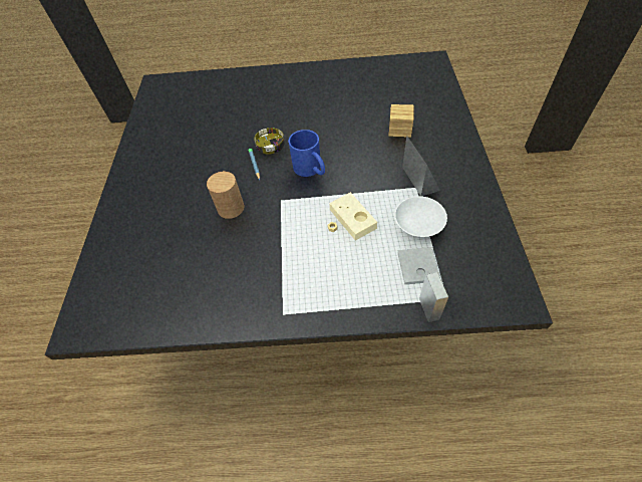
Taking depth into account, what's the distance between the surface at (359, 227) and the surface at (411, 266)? 137 millimetres
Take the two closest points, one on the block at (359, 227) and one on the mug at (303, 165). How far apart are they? 76 millimetres
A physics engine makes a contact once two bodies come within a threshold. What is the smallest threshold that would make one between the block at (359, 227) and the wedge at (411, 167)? 137 millimetres
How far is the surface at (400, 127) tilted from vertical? 0°
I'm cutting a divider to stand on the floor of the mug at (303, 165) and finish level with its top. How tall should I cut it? 79 millimetres
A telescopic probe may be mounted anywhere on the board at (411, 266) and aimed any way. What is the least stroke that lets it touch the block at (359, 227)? 74 millimetres
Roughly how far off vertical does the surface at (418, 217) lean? 89°
